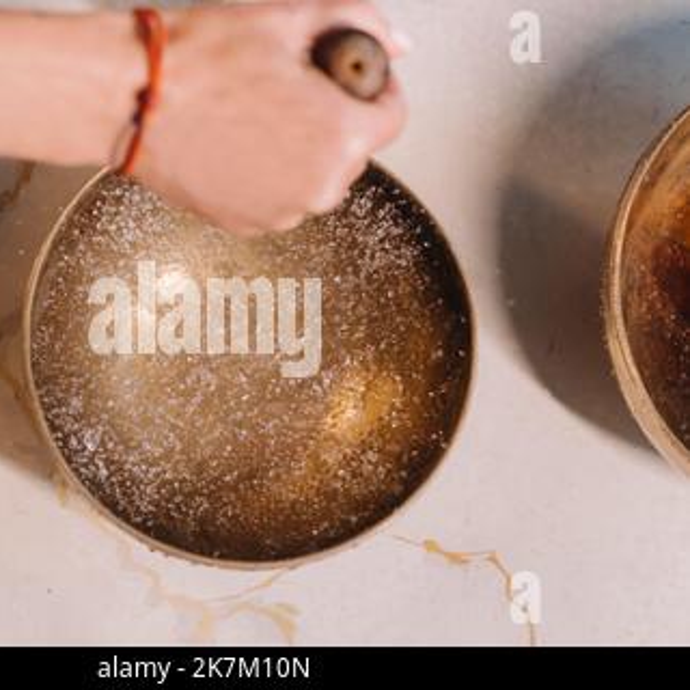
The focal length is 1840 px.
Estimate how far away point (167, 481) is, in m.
0.771
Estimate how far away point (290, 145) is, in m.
0.646
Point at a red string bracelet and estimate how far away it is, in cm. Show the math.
Location: (154, 78)
Endpoints: (130, 173), (156, 11)
Size in pixels = √((156 - 130)² + (173 - 11)²) = 164 px
Physical size ≈ 5.7 cm
Depth = focal length · physical size / size in pixels = 1840 · 5.7 / 164 = 64.0 cm
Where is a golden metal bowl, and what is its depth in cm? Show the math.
Location: (244, 399)
Endpoints: (29, 374), (468, 369)
Size in pixels = √((468 - 29)² + (374 - 369)²) = 439 px
Physical size ≈ 18.4 cm
Depth = focal length · physical size / size in pixels = 1840 · 18.4 / 439 = 77.1 cm
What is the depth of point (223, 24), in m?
0.640
